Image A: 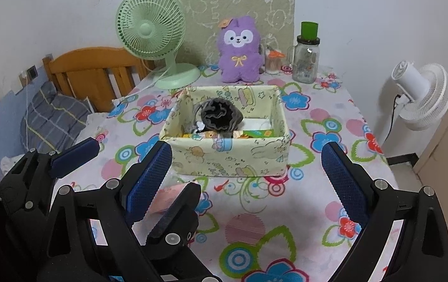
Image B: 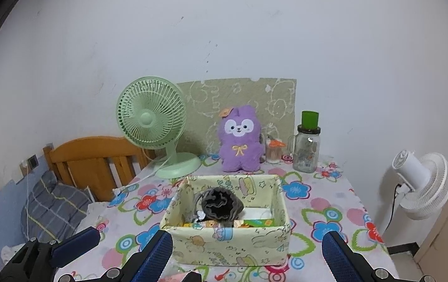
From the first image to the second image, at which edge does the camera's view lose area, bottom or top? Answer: Bottom
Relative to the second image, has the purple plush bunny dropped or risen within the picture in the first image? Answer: Risen
